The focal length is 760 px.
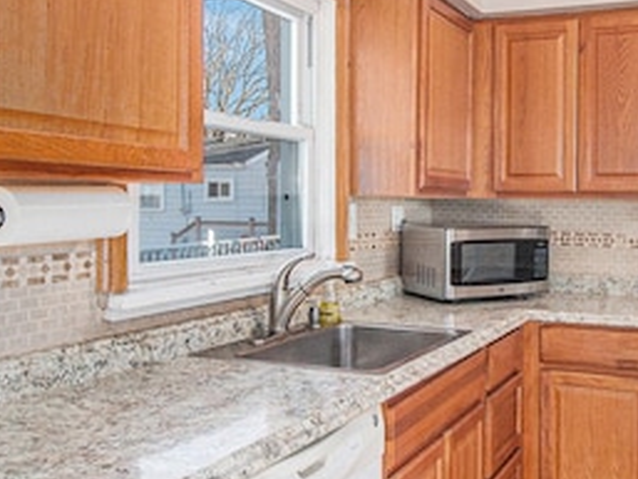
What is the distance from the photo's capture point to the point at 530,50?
3005mm

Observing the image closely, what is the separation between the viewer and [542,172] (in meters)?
2.97

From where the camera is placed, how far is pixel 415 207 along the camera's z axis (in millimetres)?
3352

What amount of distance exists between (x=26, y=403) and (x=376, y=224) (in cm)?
171

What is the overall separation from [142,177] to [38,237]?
0.21 m

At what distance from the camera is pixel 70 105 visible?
1323 millimetres

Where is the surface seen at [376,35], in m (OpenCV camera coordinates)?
(0.22, -0.73, 2.73)

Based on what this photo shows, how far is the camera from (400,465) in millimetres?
1794

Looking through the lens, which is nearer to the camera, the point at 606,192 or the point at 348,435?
the point at 348,435

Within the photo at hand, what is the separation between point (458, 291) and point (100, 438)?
176 cm

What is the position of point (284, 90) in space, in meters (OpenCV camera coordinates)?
(-0.10, -0.51, 2.65)

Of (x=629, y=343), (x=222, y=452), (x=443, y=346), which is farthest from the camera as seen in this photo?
(x=629, y=343)

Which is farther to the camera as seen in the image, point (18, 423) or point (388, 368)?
point (388, 368)

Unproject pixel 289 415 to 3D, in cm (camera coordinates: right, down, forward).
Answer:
(-5, 32, 142)

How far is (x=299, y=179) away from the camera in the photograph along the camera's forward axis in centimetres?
273

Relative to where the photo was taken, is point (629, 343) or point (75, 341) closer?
point (75, 341)

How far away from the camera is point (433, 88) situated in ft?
9.16

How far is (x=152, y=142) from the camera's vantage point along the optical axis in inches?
59.0

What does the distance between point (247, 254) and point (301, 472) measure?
115 centimetres

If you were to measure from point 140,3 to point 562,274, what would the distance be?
7.67 ft

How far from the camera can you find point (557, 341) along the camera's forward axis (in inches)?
106

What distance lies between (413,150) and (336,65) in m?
0.41

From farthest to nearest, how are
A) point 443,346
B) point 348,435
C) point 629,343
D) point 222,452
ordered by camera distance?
point 629,343, point 443,346, point 348,435, point 222,452
